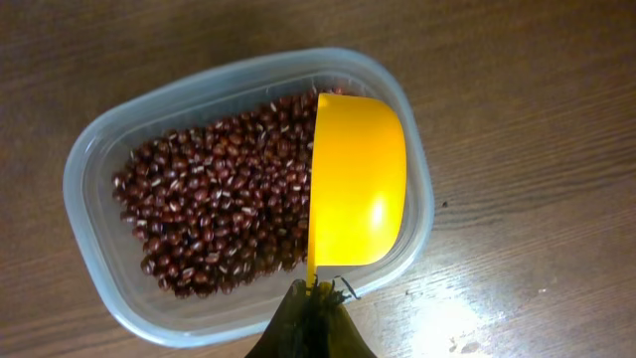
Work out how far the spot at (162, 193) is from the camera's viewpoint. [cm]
The camera is 16.7 cm from the spot at (162, 193).
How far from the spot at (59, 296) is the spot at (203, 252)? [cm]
About 12.1 cm apart.
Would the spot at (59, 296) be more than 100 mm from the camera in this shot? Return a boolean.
true
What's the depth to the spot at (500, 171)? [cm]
23.2 cm or so.
